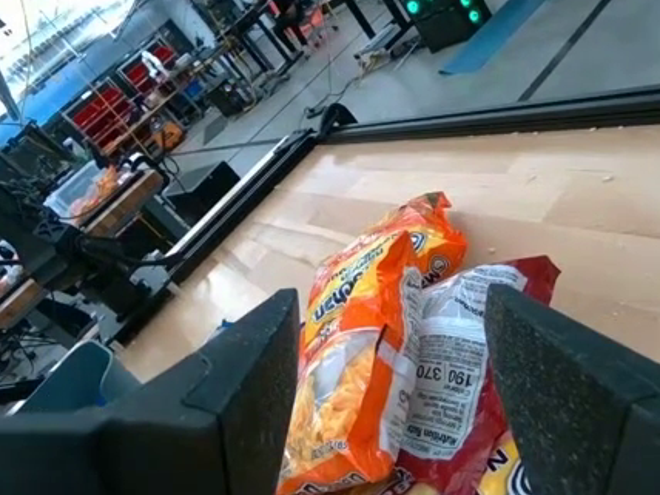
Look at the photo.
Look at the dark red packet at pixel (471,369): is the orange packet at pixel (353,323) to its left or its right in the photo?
left
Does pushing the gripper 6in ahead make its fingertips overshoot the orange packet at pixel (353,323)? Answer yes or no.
yes
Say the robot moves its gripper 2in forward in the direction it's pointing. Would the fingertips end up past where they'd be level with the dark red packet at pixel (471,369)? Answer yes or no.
no
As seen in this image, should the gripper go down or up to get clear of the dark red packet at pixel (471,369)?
up
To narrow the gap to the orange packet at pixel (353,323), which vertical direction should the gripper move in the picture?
down
